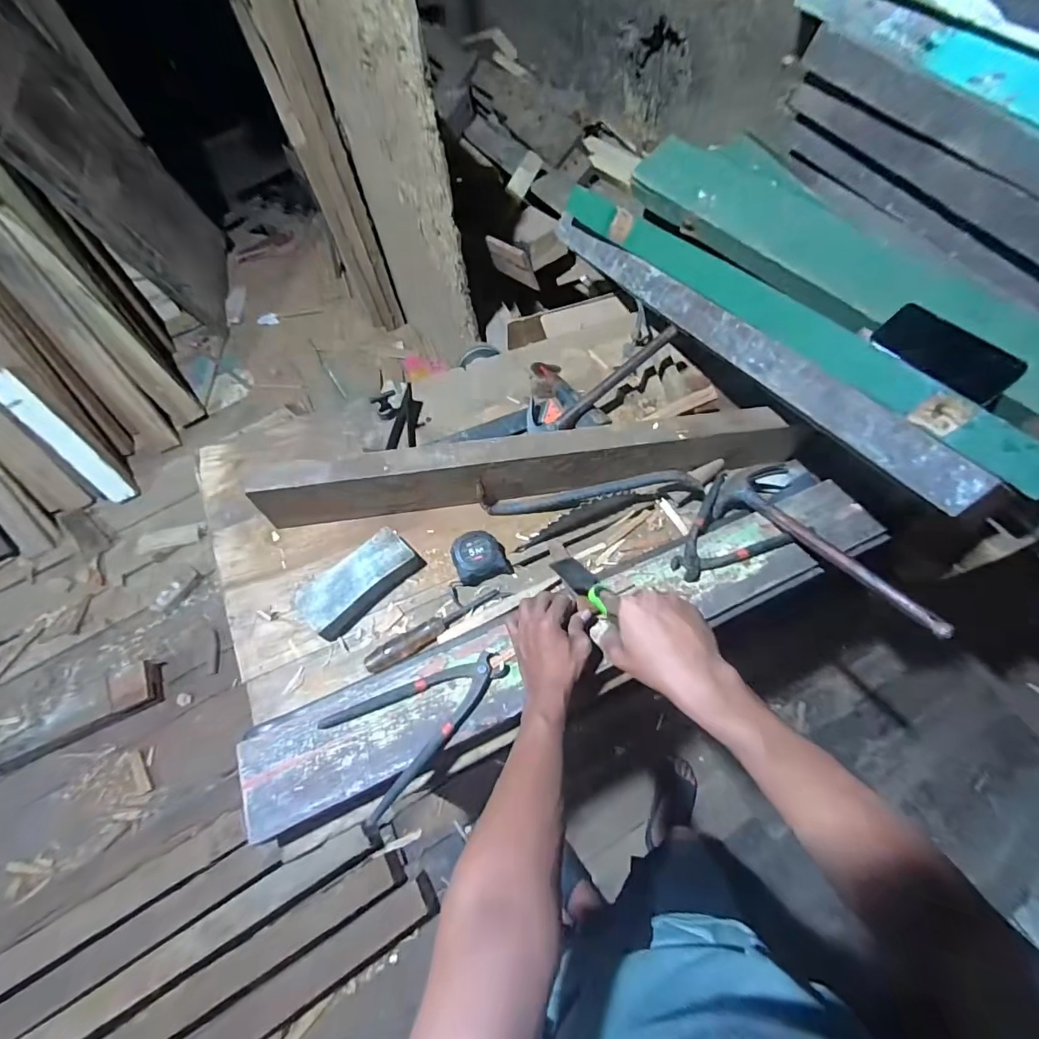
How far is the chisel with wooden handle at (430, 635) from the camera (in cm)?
64.6
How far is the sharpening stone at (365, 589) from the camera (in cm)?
66.4
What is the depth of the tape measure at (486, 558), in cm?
68.7
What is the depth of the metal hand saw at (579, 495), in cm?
73.0
